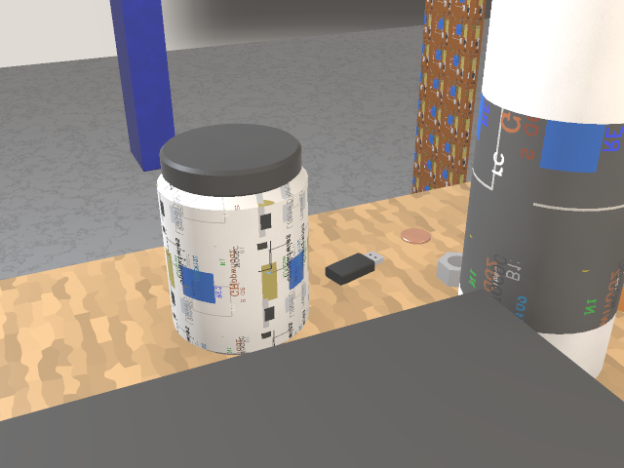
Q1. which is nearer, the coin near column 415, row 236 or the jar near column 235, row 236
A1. the jar

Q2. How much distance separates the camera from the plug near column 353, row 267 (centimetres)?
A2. 47.5cm

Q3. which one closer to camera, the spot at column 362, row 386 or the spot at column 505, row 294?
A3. the spot at column 362, row 386

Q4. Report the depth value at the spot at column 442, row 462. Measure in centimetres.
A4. 25.5cm

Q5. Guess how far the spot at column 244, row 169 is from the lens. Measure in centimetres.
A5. 34.7cm

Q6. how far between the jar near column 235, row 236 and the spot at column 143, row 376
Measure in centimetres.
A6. 10.2cm

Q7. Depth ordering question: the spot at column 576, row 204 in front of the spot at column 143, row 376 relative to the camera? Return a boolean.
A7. true

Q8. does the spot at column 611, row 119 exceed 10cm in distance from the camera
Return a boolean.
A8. true

